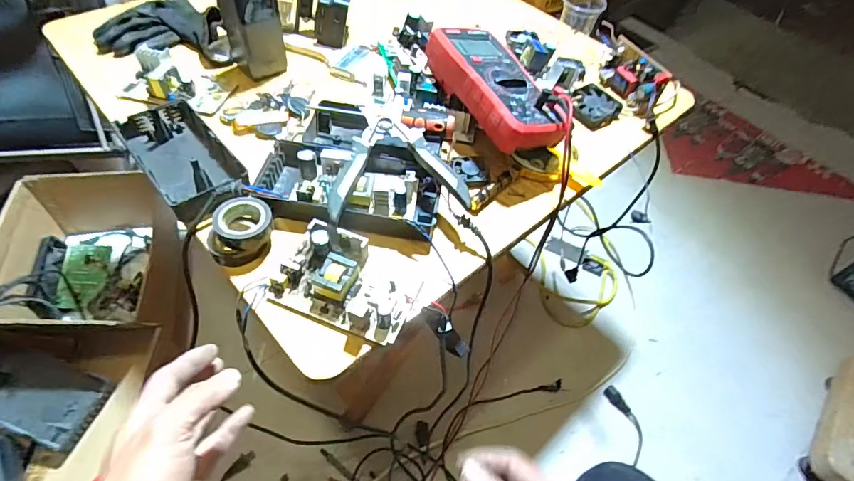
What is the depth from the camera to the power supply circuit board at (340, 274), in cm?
39.5
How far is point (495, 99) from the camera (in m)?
0.486
